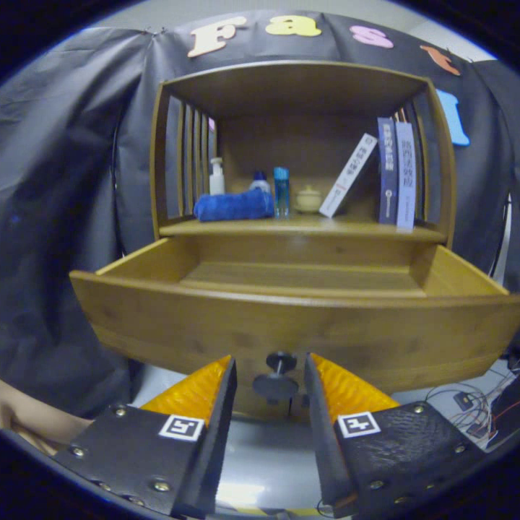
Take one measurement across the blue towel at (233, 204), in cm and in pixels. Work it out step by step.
Real size ~ 16.7 cm
Edge pixels: (194, 207), (273, 202)
Size in the image = sqrt((273 - 194)**2 + (207 - 202)**2) = 79 px
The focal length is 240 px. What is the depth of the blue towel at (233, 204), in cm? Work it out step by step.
Depth = focal length * real size / size in the image = 240 * 16.7 / 79 = 50.7 cm
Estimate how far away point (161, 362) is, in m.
0.211
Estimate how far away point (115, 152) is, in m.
0.603
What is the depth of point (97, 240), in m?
0.612
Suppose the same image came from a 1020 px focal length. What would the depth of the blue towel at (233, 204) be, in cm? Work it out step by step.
Depth = focal length * real size / size in the image = 1020 * 16.7 / 79 = 215.6 cm
